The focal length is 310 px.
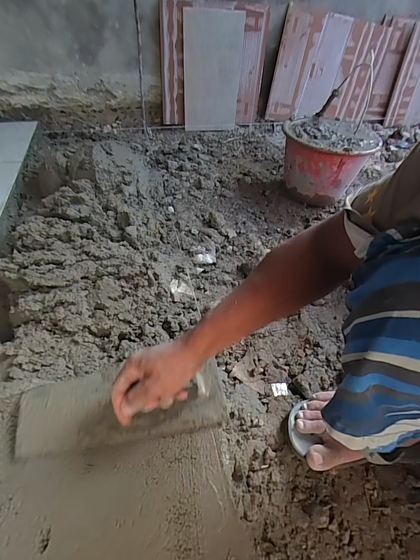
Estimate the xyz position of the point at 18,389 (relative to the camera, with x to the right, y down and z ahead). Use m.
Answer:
(-0.285, 0.163, 0.465)

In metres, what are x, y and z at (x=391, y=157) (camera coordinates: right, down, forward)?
(0.764, -0.514, 1.287)

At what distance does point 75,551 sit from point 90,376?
209 mm

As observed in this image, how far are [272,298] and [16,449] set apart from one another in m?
0.40

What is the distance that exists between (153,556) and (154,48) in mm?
1468

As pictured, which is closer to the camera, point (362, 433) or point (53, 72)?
point (362, 433)

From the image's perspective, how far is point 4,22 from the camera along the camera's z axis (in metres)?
1.00

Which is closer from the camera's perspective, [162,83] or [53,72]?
[53,72]

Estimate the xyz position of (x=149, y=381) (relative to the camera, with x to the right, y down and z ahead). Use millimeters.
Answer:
(-76, 127, 390)

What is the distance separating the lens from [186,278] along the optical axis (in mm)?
721

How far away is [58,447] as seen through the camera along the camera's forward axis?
427mm

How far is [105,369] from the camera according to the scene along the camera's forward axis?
1.700ft

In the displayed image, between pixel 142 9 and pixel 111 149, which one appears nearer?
pixel 111 149

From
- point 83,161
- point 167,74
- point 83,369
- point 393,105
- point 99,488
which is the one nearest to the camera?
point 99,488

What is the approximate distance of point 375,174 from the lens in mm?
1188

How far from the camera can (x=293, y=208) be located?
3.234 ft

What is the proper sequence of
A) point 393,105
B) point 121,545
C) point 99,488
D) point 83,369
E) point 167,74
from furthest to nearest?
point 393,105 > point 167,74 > point 83,369 > point 99,488 > point 121,545

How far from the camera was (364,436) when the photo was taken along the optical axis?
23.5 cm

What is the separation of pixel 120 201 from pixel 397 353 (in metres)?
0.76

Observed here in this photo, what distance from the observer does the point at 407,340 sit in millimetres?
187

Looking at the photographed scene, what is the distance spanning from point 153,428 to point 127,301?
9.34 inches

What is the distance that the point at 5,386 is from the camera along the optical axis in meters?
0.47

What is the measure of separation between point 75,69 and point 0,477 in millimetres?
1333
